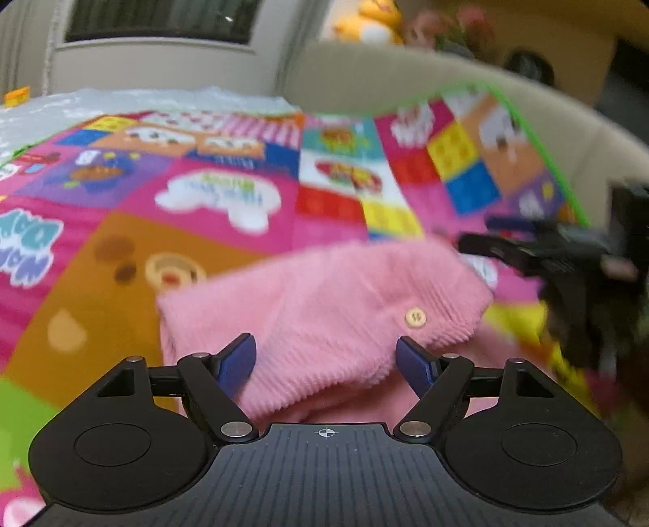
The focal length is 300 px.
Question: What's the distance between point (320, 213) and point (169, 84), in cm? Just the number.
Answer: 196.6

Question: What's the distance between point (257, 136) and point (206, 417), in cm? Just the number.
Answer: 64.0

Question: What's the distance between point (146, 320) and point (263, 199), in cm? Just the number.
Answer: 23.3

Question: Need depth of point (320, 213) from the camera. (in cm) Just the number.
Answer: 38.8

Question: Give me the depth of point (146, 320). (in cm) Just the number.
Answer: 17.9

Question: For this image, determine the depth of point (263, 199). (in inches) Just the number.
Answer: 14.6

